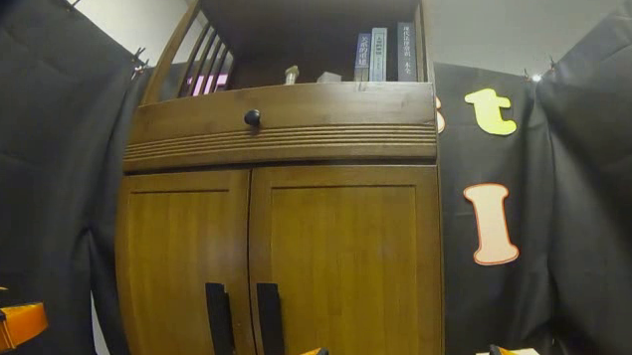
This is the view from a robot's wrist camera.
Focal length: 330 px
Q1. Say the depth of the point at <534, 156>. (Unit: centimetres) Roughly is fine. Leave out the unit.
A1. 102

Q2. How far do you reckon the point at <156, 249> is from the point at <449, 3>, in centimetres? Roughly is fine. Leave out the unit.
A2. 152

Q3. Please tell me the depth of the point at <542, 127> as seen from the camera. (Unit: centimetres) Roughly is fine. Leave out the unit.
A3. 105

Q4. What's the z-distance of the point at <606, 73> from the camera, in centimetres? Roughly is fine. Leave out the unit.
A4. 62

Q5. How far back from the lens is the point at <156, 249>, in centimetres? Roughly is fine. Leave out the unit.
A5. 48

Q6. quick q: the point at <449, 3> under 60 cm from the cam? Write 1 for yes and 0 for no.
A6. 0

